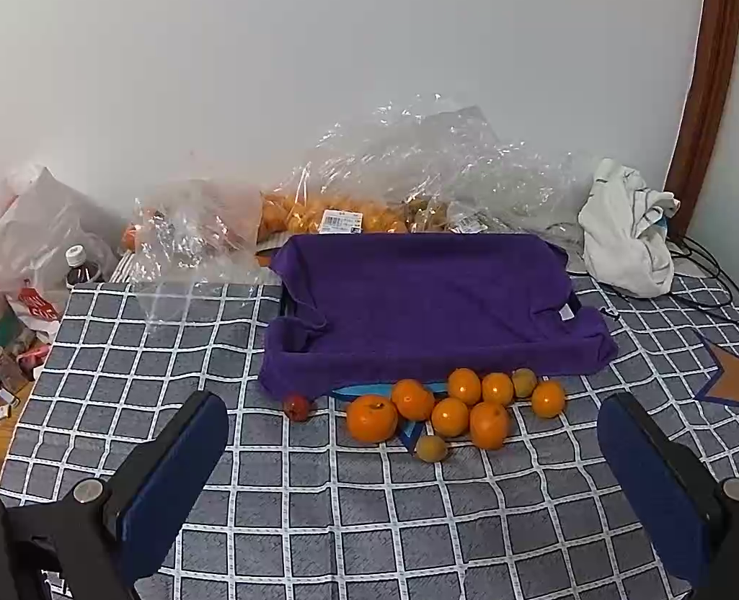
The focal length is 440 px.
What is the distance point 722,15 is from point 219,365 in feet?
3.064

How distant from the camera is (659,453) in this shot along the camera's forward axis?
0.075m

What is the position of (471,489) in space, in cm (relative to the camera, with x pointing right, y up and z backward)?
(7.8, -15.3, -32.5)

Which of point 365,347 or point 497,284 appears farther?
point 497,284

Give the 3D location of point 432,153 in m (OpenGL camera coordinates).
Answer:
(0.092, 0.218, -0.626)

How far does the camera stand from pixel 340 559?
0.281m

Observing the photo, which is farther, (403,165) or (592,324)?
(403,165)

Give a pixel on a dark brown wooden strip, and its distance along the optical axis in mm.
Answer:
(721, 7), 451 mm

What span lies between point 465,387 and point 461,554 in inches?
5.99

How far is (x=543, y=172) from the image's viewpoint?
0.622 m

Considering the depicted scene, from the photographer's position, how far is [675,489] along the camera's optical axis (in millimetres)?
66

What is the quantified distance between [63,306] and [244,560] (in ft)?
1.656

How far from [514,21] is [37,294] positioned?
839mm

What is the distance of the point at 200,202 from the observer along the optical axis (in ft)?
1.760

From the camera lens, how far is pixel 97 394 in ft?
1.253

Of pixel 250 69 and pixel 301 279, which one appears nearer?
pixel 301 279

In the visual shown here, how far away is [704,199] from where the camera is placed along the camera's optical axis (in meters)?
0.647

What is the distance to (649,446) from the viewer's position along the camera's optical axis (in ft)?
0.256
